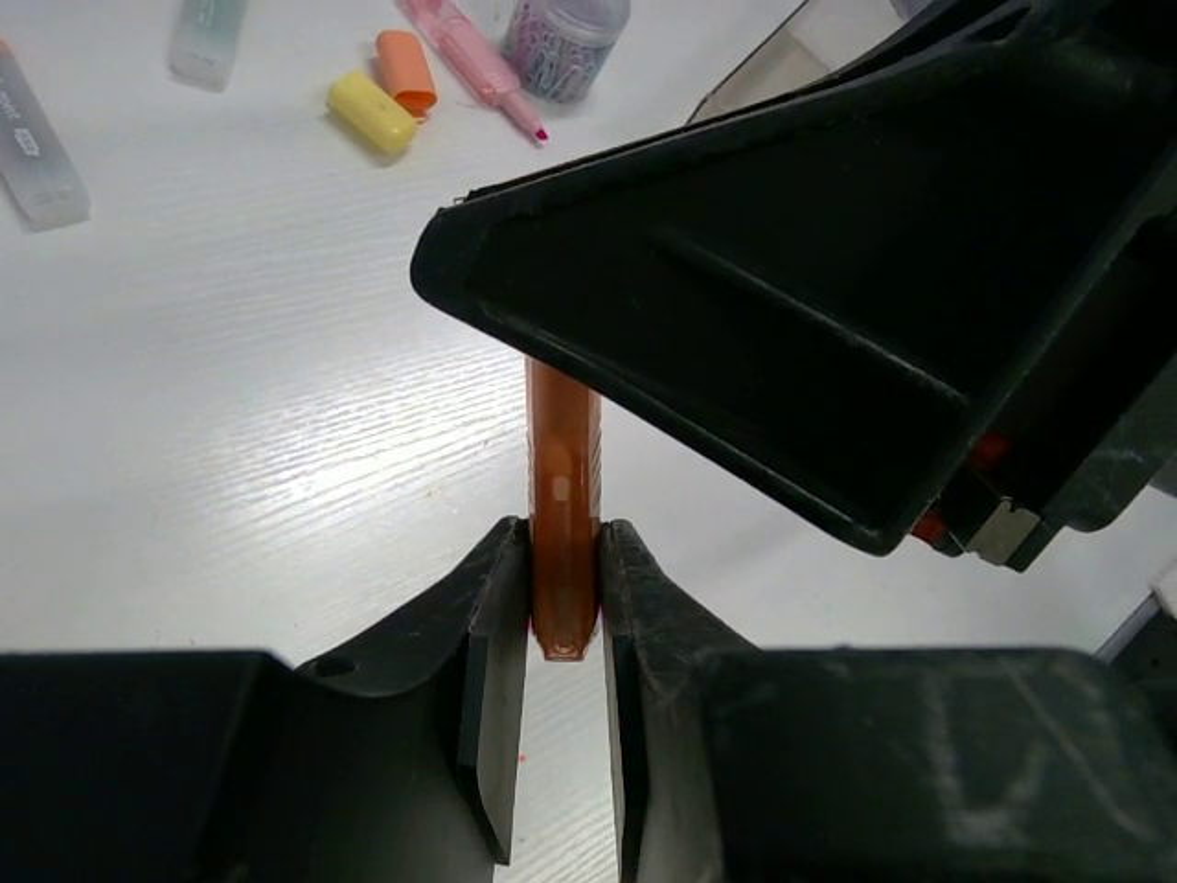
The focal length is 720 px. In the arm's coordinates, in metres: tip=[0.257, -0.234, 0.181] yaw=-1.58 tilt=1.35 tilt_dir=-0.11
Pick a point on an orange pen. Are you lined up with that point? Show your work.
Orange pen: at (561, 405)
Spot straight below the gripper: (565, 530)
Error right in the picture ≈ -0.014 m
Error up in the picture ≈ 0.010 m
Picture right, in the arm's axes = (cos(yaw), sin(yaw)) = (cos(-1.58), sin(-1.58)) = (-0.009, -1.000)
Picture up, in the arm's axes = (-sin(yaw), cos(yaw)) = (1.000, -0.009)
Move = error right * picture right + error up * picture up = -0.014 * (-0.009, -1.000) + 0.010 * (1.000, -0.009) = (0.010, 0.014) m
Target = tip + move = (0.257, -0.234) + (0.010, 0.014) = (0.267, -0.220) m
Length of the move = sqrt(0.010^2 + 0.014^2) = 0.017 m
Lined up (within 0.02 m)? 0.017 < 0.02, so yes
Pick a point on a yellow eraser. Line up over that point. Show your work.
Yellow eraser: at (357, 100)
Spot straight below the gripper: (565, 530)
Error right in the picture ≈ -0.057 m
Error up in the picture ≈ 0.250 m
Picture right, in the arm's axes = (cos(yaw), sin(yaw)) = (cos(-1.58), sin(-1.58)) = (-0.009, -1.000)
Picture up, in the arm's axes = (-sin(yaw), cos(yaw)) = (1.000, -0.009)
Move = error right * picture right + error up * picture up = -0.057 * (-0.009, -1.000) + 0.250 * (1.000, -0.009) = (0.251, 0.055) m
Target = tip + move = (0.257, -0.234) + (0.251, 0.055) = (0.508, -0.179) m
Length of the move = sqrt(0.251^2 + 0.055^2) = 0.257 m
Lined up before the move (within 0.02 m)? 0.257 >= 0.02, so no
